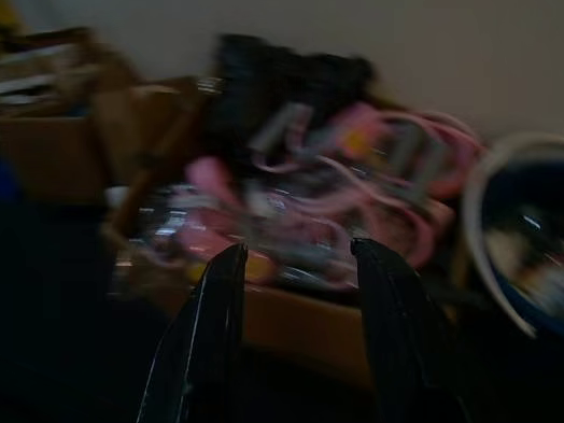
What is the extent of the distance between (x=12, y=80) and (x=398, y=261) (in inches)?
41.83

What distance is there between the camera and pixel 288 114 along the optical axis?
0.700 metres

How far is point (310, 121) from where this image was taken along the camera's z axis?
68.2 cm

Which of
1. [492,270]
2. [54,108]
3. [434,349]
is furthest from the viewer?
[54,108]

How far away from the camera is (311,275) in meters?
0.575

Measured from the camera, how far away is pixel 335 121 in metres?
0.677

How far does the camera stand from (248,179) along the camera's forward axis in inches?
28.02

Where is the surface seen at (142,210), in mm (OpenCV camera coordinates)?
(-226, -2, 703)

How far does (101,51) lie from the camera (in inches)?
40.21

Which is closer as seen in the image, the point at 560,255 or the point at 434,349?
the point at 434,349

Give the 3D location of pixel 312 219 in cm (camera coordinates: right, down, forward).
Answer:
(4.1, 1.0, 60.8)

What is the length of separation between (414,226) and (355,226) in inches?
3.35

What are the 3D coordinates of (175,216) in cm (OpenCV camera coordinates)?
(-14.6, 0.7, 59.6)

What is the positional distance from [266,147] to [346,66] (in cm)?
20.7

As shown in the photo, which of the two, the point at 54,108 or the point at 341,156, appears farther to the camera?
the point at 54,108

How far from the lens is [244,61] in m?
0.731

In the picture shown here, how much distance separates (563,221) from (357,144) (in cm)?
31.8

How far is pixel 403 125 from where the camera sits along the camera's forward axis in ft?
2.087

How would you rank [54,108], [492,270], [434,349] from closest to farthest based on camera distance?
[434,349], [492,270], [54,108]

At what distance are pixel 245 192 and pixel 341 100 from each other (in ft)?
0.729

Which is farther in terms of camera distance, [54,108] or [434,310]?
[54,108]

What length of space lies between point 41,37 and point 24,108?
0.631 feet

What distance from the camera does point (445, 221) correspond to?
1.982 ft
